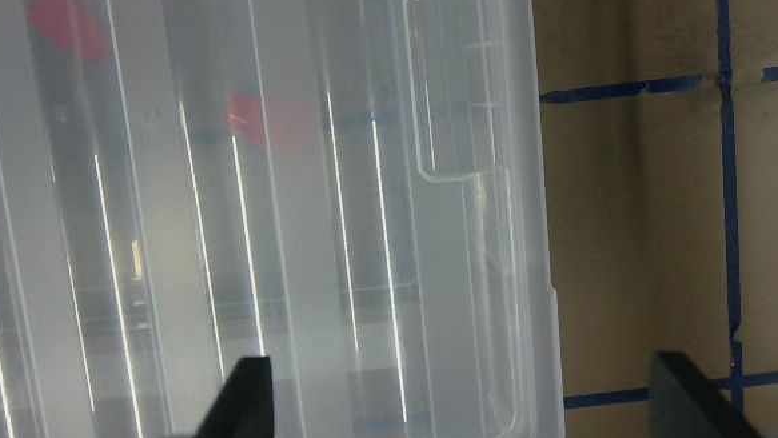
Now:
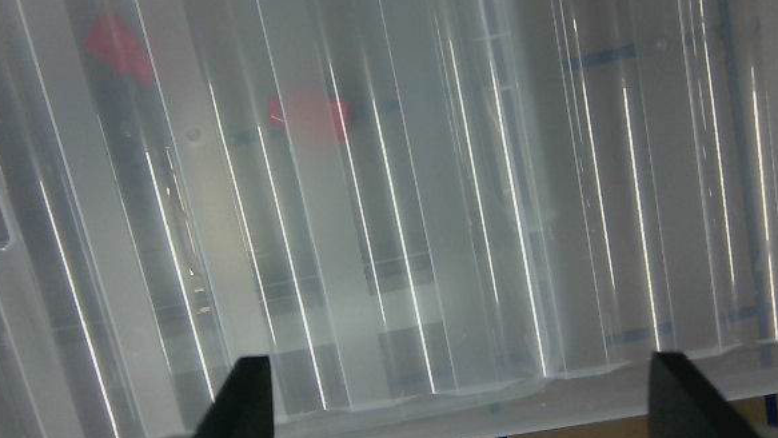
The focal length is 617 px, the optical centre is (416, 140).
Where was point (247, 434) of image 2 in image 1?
on the gripper
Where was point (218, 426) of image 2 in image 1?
on the gripper
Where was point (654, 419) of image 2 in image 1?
on the gripper
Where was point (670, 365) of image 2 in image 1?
on the gripper
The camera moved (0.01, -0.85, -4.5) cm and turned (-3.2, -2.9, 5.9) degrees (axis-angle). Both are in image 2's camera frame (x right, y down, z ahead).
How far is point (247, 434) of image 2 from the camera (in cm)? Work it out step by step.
In image 1: it moves with the camera, so can't triangulate
Depth: about 12.4 cm
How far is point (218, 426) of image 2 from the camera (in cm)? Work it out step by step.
In image 1: it moves with the camera, so can't triangulate
Depth: about 11.4 cm
